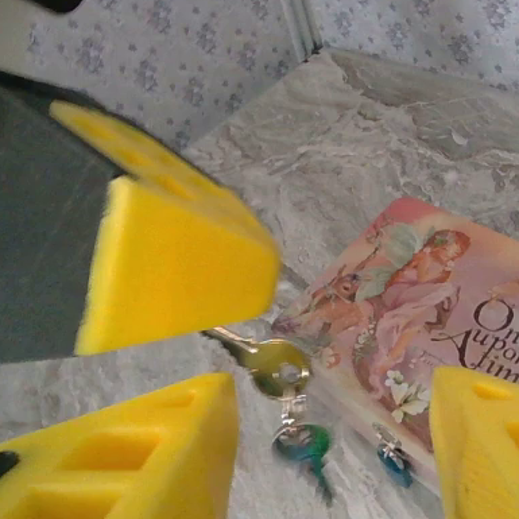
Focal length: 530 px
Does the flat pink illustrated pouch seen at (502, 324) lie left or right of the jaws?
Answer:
Right!
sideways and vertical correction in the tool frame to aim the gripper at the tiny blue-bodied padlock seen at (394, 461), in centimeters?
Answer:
Go 4.6cm right and 25.2cm down.
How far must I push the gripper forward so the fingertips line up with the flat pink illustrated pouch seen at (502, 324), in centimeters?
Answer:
Roughly 22.6cm ahead of the tips.
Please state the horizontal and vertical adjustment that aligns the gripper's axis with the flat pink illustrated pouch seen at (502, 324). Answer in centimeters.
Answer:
Move 12.2cm right and 16.7cm down.
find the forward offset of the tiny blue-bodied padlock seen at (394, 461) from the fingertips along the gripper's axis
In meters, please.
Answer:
Around 0.182m to go.
